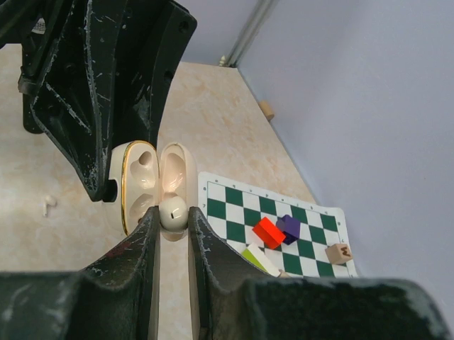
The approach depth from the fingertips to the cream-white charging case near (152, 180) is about 2.4 centimetres.
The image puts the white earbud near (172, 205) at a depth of 14.3 centimetres.
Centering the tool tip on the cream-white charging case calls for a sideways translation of 1.4 centimetres to the left.
